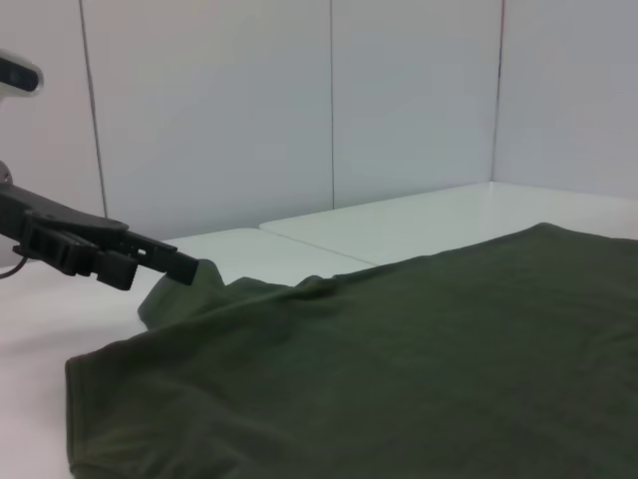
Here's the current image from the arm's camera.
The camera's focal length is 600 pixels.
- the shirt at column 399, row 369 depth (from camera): 44.8 cm
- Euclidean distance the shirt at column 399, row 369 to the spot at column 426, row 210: 62.4 cm
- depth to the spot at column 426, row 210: 104.2 cm
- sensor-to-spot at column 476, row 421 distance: 37.9 cm
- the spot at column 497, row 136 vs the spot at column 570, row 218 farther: The spot at column 497, row 136
